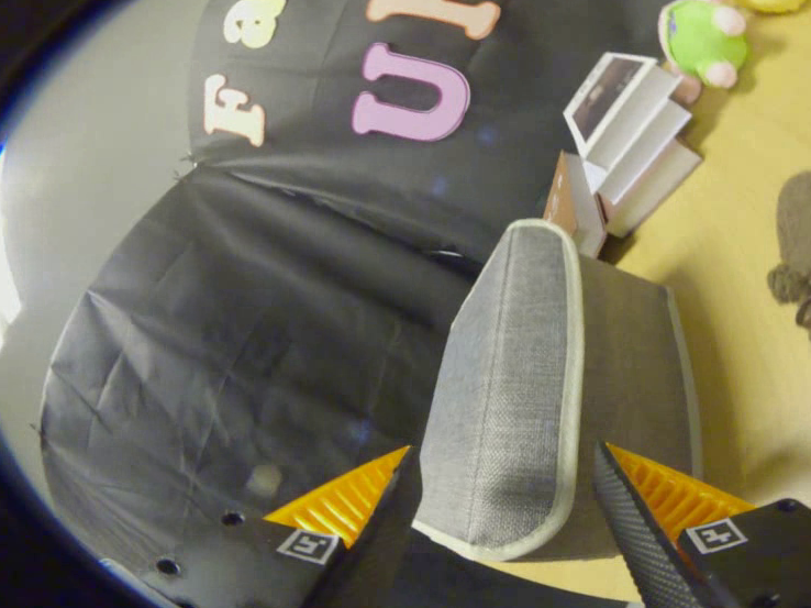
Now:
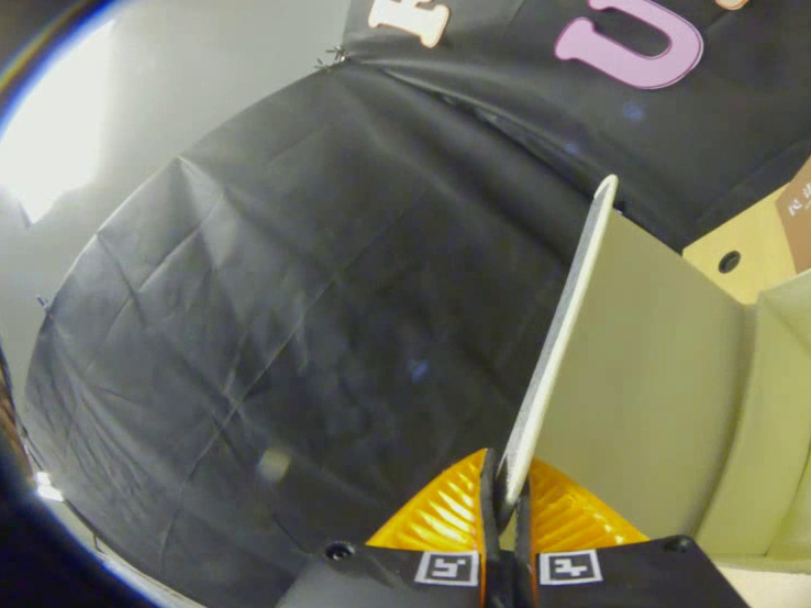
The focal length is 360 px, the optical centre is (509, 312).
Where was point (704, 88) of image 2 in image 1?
[484, 122]
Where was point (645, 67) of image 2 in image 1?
[428, 121]
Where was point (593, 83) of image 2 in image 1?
[393, 148]
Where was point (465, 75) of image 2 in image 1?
[293, 165]
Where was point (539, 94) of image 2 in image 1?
[354, 170]
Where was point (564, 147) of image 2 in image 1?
[389, 215]
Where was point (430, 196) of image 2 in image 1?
[284, 286]
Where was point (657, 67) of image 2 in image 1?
[438, 118]
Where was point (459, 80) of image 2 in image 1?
[290, 172]
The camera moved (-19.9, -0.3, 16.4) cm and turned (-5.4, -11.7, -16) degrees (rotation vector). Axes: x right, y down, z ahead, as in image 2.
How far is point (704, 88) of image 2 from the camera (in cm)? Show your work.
In image 1: (484, 122)
Lens distortion: too large to triangulate
Depth by eye ≈ 57.9 cm
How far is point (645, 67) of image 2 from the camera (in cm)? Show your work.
In image 1: (428, 121)
Lens distortion: too large to triangulate
Depth by eye ≈ 61.5 cm
